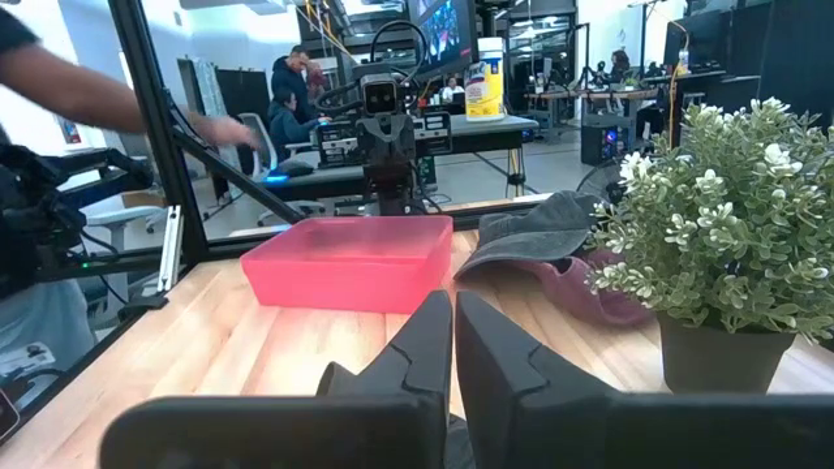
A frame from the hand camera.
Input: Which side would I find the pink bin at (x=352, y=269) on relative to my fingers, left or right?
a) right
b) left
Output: b
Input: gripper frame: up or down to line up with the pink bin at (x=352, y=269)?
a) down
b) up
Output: a
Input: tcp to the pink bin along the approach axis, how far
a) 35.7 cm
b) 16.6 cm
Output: a
